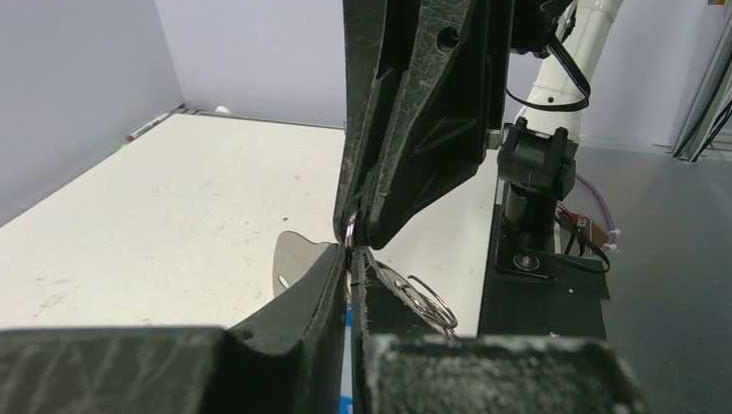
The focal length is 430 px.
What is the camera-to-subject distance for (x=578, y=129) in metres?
0.484

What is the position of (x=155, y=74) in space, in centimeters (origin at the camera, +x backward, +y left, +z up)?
(-94.6, 46.4, 29.2)

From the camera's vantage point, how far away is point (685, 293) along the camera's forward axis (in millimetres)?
490

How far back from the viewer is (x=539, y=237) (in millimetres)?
554

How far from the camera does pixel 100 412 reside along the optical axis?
30mm

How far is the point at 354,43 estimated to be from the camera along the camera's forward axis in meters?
0.169

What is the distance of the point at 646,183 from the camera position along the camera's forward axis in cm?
66.8

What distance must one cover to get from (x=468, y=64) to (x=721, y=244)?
1.902 feet

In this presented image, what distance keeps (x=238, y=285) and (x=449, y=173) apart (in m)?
0.409

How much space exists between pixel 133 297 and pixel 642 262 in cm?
62.4

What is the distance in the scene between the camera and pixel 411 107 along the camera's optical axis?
0.153 m

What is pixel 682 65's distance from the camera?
0.680 m

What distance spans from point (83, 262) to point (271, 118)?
0.521 metres

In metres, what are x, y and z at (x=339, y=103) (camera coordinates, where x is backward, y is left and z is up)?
(-0.909, 0.055, 0.218)

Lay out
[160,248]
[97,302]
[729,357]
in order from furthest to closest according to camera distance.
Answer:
[160,248] → [97,302] → [729,357]

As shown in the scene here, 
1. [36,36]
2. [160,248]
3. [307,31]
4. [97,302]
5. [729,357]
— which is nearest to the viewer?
[729,357]

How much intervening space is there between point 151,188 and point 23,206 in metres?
0.216

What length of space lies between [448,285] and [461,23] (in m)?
0.402

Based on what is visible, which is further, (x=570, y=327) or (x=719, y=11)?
(x=719, y=11)

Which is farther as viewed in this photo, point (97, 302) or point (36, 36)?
point (36, 36)

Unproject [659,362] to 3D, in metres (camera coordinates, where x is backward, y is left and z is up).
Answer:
(-0.421, -0.288, -0.153)

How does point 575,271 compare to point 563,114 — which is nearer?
point 563,114

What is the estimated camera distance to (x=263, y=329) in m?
0.077
